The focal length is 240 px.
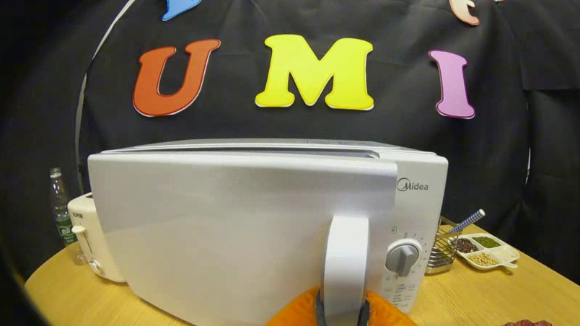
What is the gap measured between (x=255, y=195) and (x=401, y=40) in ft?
2.625

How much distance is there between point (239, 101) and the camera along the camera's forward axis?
26.23 inches

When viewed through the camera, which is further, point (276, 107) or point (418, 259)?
point (276, 107)

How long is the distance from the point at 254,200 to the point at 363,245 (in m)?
0.063

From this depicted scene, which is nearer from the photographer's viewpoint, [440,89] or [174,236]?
[174,236]

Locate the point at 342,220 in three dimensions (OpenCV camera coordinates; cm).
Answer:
(2.6, 3.3, 11.1)

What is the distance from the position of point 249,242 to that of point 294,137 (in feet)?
1.847

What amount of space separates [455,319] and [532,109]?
0.937 meters

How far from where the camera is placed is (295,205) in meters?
0.119

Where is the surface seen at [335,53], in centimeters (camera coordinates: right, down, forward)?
(12.3, -40.4, 65.4)

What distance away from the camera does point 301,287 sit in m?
0.124

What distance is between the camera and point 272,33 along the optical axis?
2.151 ft

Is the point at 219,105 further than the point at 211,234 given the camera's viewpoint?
Yes

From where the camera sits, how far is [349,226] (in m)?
0.106

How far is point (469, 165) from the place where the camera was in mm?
592

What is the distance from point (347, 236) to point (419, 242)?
139 millimetres

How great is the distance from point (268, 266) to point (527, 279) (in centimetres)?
48.4

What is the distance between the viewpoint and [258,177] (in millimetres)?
121

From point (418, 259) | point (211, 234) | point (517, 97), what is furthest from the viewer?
point (517, 97)

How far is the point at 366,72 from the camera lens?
645 mm

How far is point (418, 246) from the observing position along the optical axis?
0.183 meters

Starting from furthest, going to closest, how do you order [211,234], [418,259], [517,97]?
1. [517,97]
2. [418,259]
3. [211,234]

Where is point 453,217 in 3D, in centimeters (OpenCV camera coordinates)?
(53.8, 19.9, 60.6)
